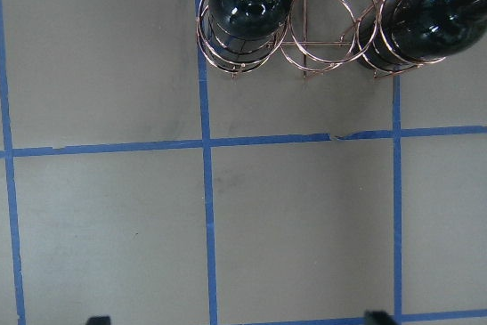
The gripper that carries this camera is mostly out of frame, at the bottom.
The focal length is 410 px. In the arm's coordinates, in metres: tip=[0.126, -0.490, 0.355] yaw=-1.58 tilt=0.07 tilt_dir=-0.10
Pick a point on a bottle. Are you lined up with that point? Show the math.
Bottle: at (436, 19)
Going straight down, the gripper lands at: (213, 210)
Gap right in the picture ≈ 0.183 m
Gap up in the picture ≈ 0.176 m
Picture right, in the arm's axes = (cos(yaw), sin(yaw)) = (cos(-1.58), sin(-1.58)) = (-0.009, -1.000)
Picture up, in the arm's axes = (-sin(yaw), cos(yaw)) = (1.000, -0.009)
Move = gap right · picture right + gap up · picture up = 0.183 · (-0.009, -1.000) + 0.176 · (1.000, -0.009) = (0.174, -0.185) m
Target = tip + move = (0.126, -0.490) + (0.174, -0.185) = (0.300, -0.675) m
Length of the move = √(0.174² + (-0.185)²) = 0.254 m
Lined up (within 0.02 m)? 0.254 ≥ 0.02, so no
